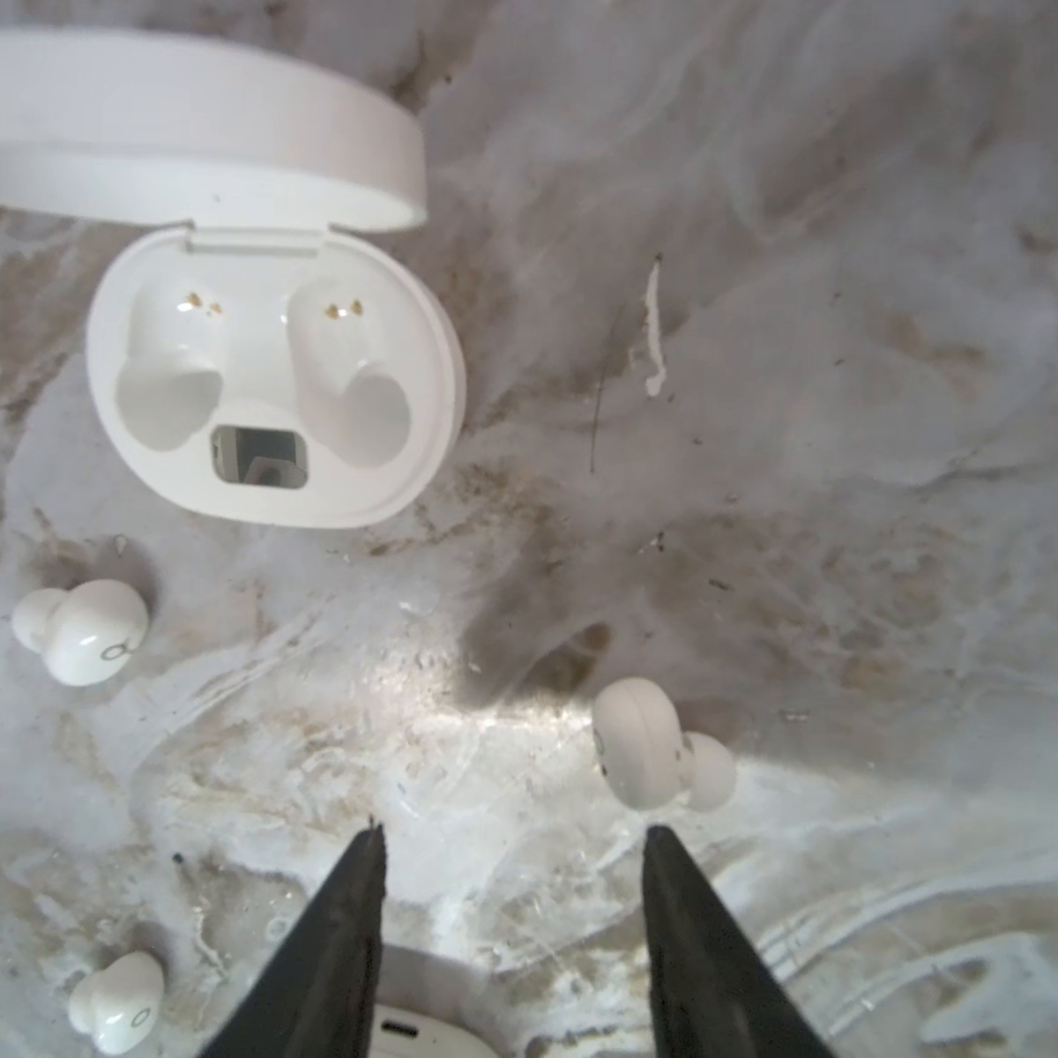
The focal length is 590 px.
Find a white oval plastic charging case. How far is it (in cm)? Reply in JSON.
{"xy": [272, 346], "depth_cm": 8.5}
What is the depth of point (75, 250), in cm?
10.7
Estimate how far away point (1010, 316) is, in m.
0.085
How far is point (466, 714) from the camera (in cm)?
11.8
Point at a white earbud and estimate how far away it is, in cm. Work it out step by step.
Location: (84, 626)
Edges: (21, 643), (147, 624)
Span in the image = √((147 - 21)² + (643 - 624)²) = 127 px
Real span ≈ 2.5 cm
Distance from the camera = focal length · real span / span in the image = 590 · 2.5 / 127 = 11.6 cm
